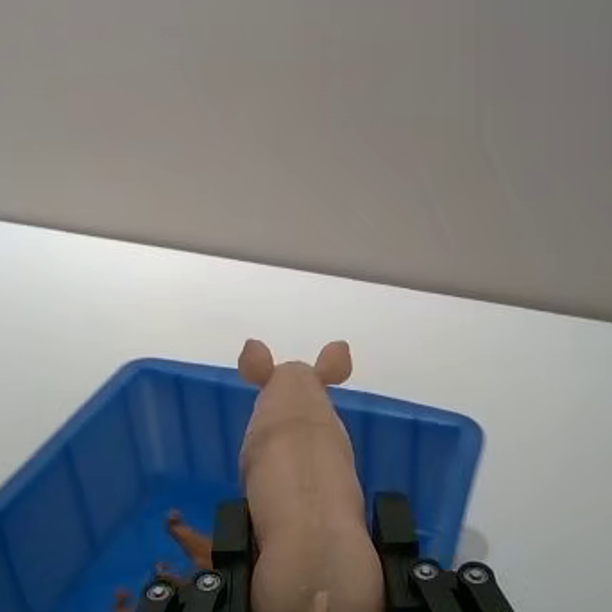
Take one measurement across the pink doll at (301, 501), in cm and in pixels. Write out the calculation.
Physical span ~ 2.5 cm
Endpoints: (250, 506), (362, 496)
Span in pixels = sqrt((362 - 250)**2 + (506 - 496)**2) = 112 px
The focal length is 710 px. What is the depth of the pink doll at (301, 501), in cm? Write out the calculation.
Depth = focal length * physical span / span in pixels = 710 * 2.5 / 112 = 15.8 cm
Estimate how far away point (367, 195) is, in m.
0.559
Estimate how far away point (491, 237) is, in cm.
53.4
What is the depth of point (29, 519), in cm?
29.1
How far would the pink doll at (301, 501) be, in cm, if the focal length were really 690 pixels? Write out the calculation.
Depth = focal length * physical span / span in pixels = 690 * 2.5 / 112 = 15.4 cm
